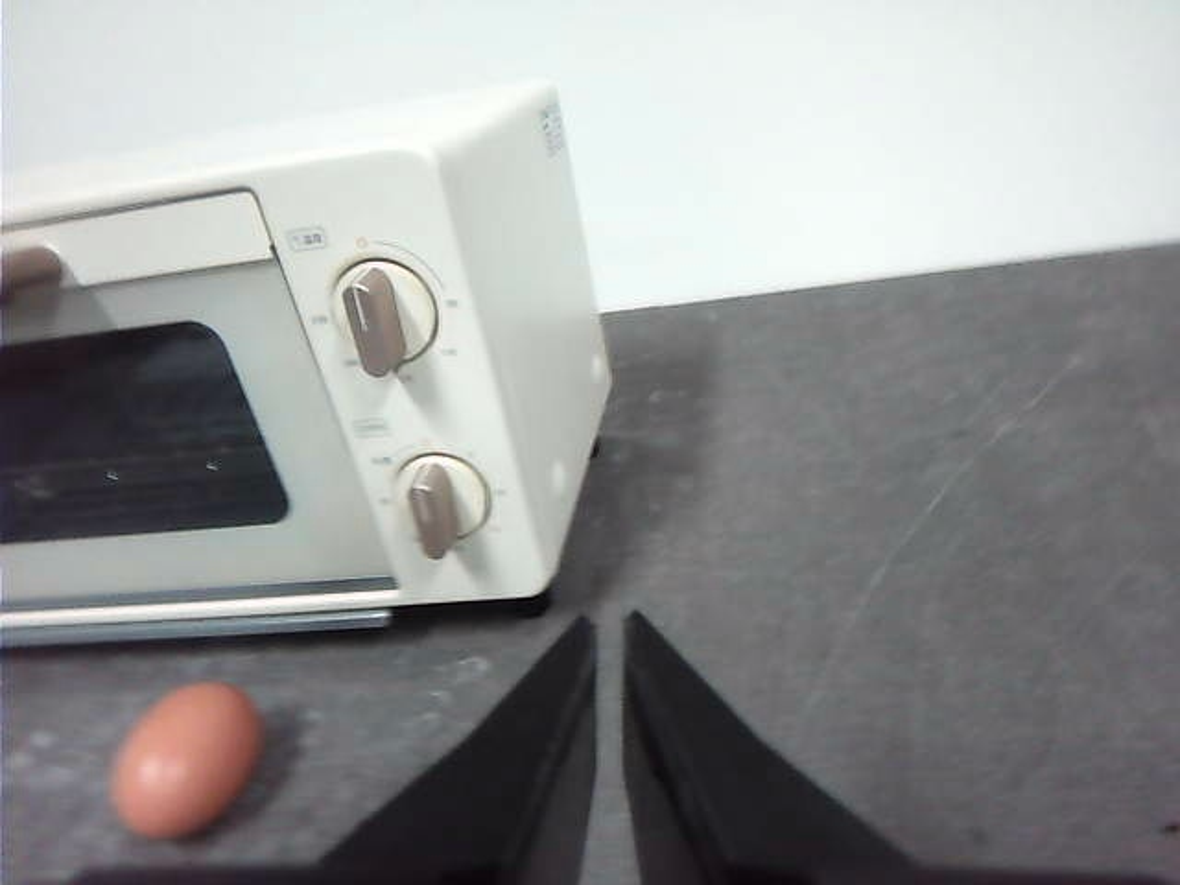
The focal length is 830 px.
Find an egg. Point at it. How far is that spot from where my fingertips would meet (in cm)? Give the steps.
Where the fingertips would meet: at (611, 639), depth ≈ 12.3 cm
Egg: at (187, 756), depth ≈ 28.5 cm
Ahead = object depth − fingertip depth = 28.5 − 12.3 = 16.2 cm
Right of the fingertips ≈ -14.3 cm
Down from the fingertips ≈ 7.9 cm
Distance = √(ahead² + right² + down²) = √(16.2² + (-14.3)² + 7.9²) = 23.0 cm
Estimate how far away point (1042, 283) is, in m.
0.626
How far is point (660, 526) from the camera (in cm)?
41.7
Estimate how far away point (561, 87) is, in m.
0.658
